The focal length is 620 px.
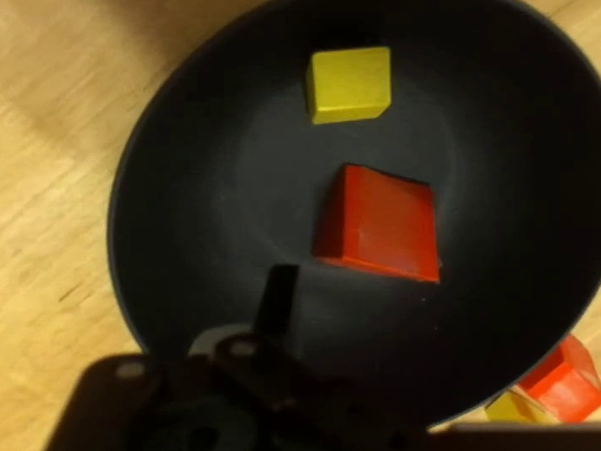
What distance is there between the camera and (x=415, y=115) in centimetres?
24.4

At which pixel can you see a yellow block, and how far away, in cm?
(350, 85), 21.7 cm

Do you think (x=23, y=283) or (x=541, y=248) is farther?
(x=23, y=283)

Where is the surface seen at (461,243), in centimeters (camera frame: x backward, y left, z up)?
(-25.9, -6.9, -0.8)

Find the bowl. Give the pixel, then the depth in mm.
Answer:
(535, 116), 213 mm

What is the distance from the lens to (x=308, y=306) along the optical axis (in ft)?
0.895

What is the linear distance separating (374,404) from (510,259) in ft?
0.544

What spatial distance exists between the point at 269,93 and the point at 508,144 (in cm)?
9.3

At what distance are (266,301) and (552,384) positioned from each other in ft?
0.687

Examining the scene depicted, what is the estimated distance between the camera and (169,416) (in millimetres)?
109

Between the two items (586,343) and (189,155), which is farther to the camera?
(586,343)

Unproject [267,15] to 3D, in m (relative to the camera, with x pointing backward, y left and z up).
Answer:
(-0.163, 0.008, 0.055)

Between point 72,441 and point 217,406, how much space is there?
0.089 feet

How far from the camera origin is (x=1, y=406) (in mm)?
291

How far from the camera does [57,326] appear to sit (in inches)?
10.83

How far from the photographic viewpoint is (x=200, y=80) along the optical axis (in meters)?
0.183

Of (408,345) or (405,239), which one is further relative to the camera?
(408,345)

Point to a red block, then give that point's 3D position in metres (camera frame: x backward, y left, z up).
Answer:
(389, 222), at (-0.238, -0.035, 0.001)

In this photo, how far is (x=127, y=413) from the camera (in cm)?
9.7

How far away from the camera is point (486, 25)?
7.35 inches
